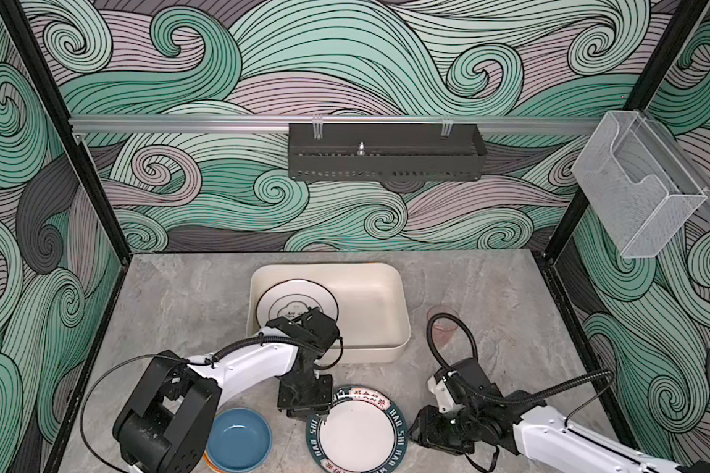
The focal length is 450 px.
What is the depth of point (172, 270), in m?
1.213
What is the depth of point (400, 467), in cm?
84.7
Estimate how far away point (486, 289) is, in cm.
117.4
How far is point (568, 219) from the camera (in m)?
1.187
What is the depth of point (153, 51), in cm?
88.2
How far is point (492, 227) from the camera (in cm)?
124.0
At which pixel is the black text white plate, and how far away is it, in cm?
(287, 298), 112.2 cm
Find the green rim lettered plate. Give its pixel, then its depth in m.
(366, 437), 0.893 m
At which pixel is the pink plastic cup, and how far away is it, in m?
(444, 333), 0.999 m
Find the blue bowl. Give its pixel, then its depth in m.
(241, 441), 0.802 m
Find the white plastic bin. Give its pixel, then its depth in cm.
(373, 325), 108.8 cm
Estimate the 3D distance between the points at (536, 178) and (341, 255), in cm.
53.0
